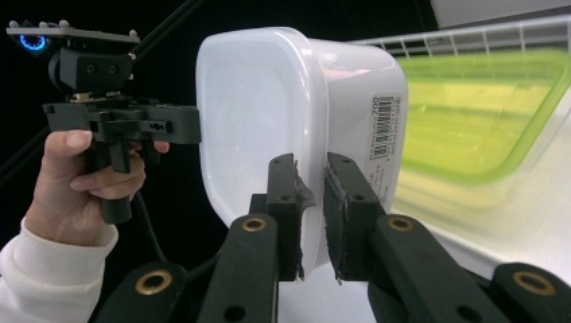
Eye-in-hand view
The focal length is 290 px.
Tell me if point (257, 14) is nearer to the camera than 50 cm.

no

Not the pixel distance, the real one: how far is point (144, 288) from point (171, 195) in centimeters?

approx. 123.2 cm

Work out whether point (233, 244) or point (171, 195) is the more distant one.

point (171, 195)

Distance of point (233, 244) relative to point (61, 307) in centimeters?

approx. 32.0 cm

